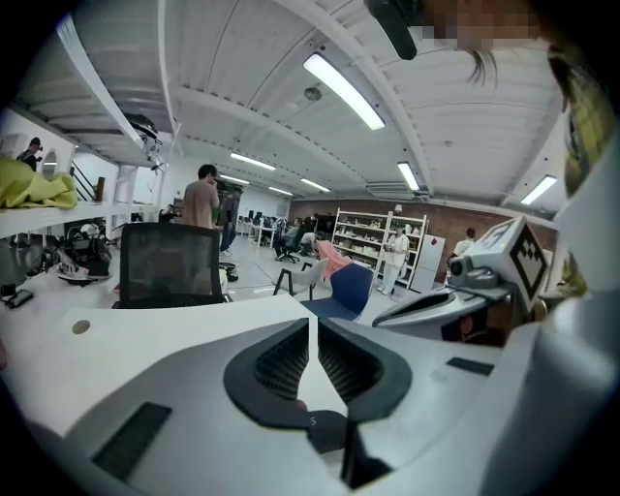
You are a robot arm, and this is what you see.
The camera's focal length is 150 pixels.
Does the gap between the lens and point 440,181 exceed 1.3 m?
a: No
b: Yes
b
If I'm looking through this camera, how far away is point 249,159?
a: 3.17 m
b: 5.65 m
a
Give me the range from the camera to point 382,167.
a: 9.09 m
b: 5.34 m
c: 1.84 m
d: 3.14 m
d
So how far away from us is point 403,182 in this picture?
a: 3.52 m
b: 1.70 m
a
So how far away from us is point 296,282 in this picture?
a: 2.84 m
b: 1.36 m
b
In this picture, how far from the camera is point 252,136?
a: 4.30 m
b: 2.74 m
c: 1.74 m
b
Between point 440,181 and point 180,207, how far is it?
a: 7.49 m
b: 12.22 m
a
